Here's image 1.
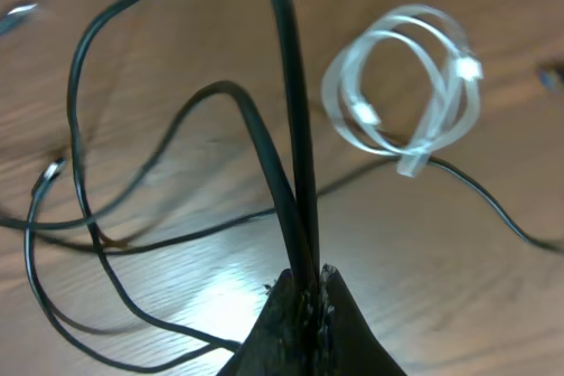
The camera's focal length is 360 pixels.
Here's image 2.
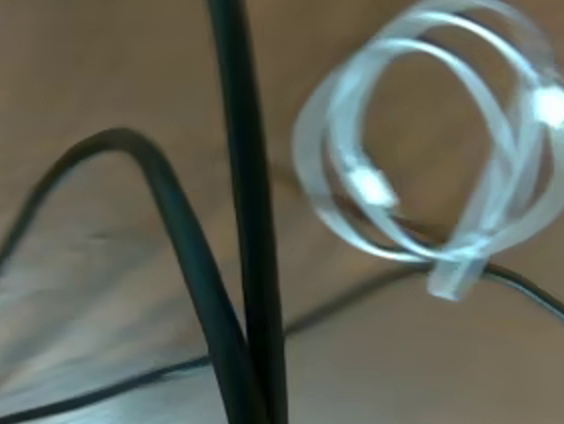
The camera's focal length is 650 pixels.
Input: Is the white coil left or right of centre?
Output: Right
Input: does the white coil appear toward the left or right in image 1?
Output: Right
